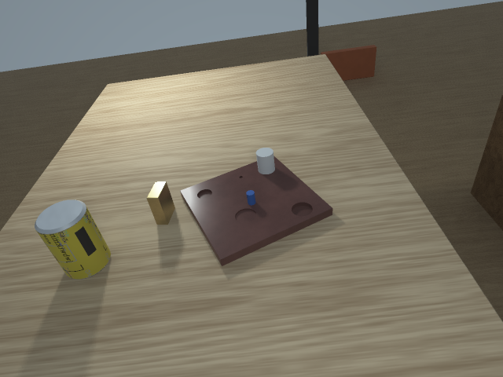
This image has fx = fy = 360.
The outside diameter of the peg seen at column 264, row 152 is 3.4 cm.
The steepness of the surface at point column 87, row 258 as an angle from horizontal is 90°.
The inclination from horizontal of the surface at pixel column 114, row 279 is 0°.
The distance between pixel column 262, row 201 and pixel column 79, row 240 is 30.1 cm.
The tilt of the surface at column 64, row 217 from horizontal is 0°.
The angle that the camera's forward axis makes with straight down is 52°.
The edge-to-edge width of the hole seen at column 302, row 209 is 3.6 cm.
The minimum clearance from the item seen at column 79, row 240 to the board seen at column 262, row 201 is 15.1 cm.
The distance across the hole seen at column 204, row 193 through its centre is 2.9 cm.
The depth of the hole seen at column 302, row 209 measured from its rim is 0.8 cm.
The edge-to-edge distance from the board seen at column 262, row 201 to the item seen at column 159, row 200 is 2.2 cm.
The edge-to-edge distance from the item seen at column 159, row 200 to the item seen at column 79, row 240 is 8.9 cm.
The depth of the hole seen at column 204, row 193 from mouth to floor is 0.6 cm.
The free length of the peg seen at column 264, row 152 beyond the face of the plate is 4.1 cm.
